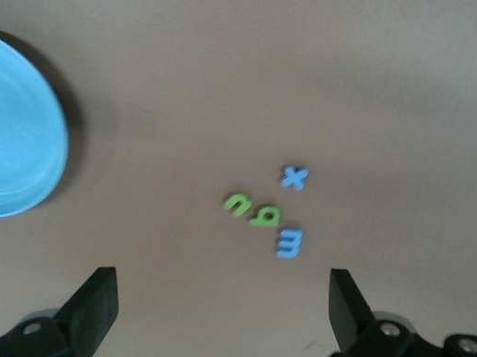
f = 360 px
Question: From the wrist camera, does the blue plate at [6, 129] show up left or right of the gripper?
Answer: Easy: left.

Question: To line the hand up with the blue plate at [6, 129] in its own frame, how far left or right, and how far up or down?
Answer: Move the gripper 238 mm left and 68 mm up.

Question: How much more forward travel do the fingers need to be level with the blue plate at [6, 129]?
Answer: Approximately 212 mm.

